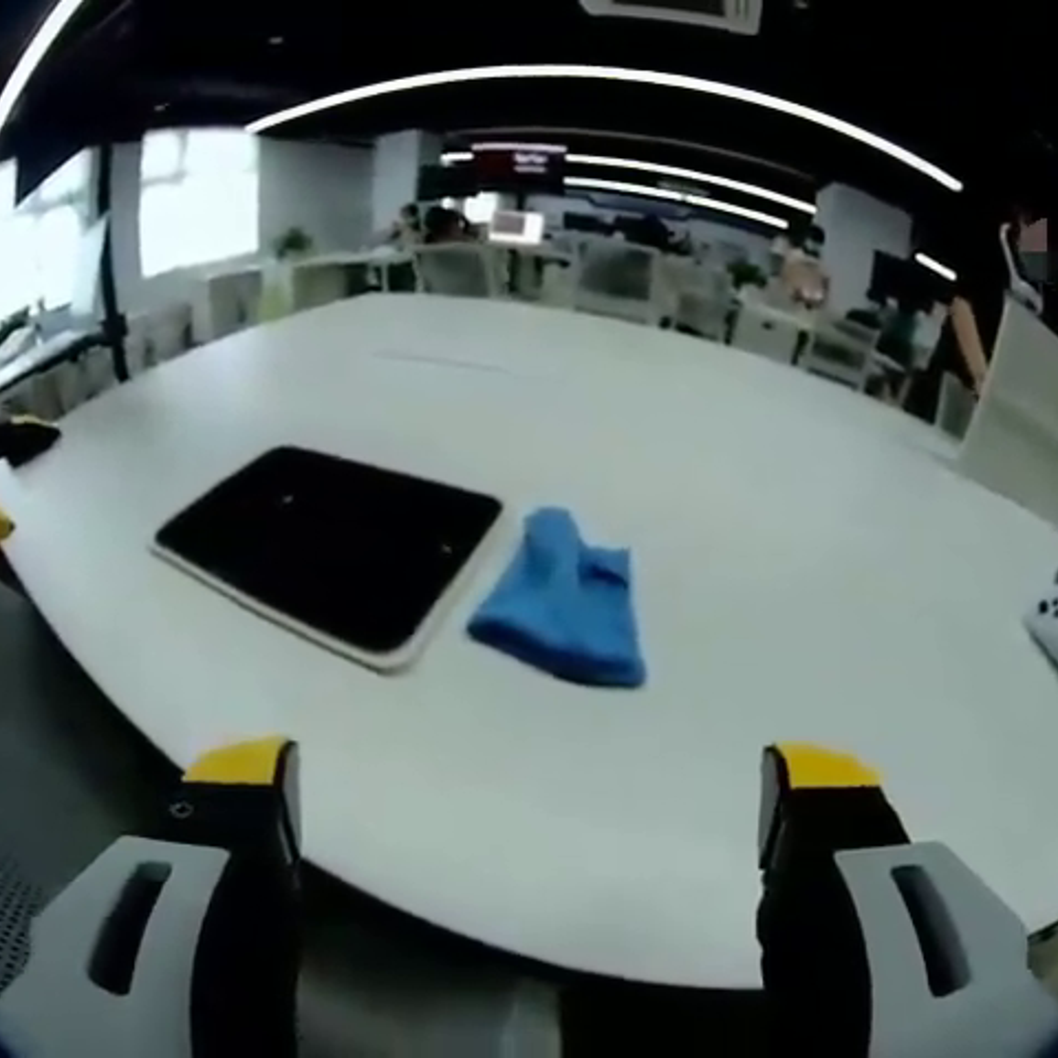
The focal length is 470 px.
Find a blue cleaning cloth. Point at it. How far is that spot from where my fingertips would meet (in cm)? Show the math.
Where the fingertips would meet: pixel (545, 730), depth ≈ 12.8 cm
Blue cleaning cloth: pixel (558, 611), depth ≈ 23.5 cm
Forward = object depth - fingertip depth = 23.5 - 12.8 = 10.7 cm
Right of the fingertips ≈ 1.5 cm
Down from the fingertips ≈ -1.9 cm
Total distance = √(forward² + right² + down²) = √(10.7² + 1.5² + (-1.9)²) = 11.0 cm
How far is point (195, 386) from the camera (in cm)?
55.1
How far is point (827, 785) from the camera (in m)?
0.073
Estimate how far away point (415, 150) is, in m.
4.411
